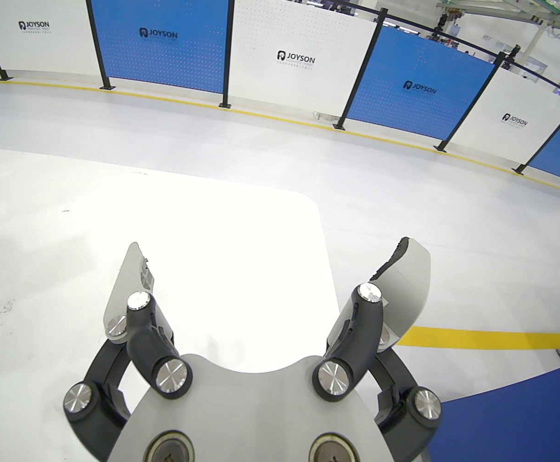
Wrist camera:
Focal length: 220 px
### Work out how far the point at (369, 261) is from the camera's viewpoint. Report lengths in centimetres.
136.6 cm.

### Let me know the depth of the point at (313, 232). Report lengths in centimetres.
The depth is 39.6 cm.

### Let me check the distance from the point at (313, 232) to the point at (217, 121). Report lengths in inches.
About 85.3 in.

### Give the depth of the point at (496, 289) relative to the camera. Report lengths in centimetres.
I'd say 145.5 cm.

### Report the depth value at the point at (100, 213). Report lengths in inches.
13.1 in.

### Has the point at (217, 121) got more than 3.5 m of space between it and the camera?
no

